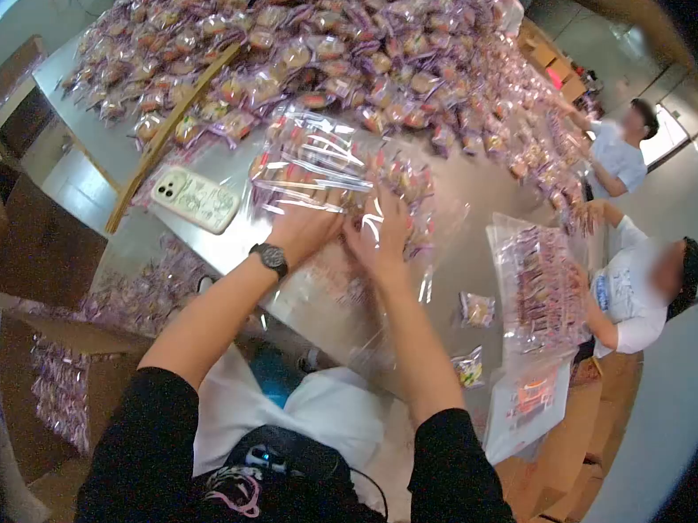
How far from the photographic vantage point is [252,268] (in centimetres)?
32.1

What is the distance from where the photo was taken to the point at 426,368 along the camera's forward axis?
0.323 m

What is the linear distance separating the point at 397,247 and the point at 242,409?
408mm

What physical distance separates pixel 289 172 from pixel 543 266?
0.644 m

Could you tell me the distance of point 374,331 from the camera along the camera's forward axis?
1.526 ft

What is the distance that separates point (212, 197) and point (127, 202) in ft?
0.590

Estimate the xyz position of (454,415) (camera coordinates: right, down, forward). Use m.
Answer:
(0.133, 0.188, 0.278)

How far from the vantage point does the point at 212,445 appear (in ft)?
1.178

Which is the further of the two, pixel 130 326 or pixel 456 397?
pixel 130 326

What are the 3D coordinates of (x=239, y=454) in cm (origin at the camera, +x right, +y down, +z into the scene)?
(-19.1, 35.4, 37.3)

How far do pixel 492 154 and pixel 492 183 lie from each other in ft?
0.318

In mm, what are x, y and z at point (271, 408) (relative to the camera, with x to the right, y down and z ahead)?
(-146, 289, 460)

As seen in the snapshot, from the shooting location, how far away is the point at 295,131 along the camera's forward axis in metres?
0.422

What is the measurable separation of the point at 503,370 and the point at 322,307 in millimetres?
457

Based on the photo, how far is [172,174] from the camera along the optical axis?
0.404 meters

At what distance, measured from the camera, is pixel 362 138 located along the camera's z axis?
526 mm

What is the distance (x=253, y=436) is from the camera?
407mm

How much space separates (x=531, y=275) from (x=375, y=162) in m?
0.495

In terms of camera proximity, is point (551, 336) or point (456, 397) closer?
point (456, 397)

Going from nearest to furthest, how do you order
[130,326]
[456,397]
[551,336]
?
[456,397] → [551,336] → [130,326]

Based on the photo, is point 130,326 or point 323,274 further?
point 130,326

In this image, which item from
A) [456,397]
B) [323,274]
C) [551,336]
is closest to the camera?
[456,397]

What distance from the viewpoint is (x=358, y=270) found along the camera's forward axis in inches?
19.07
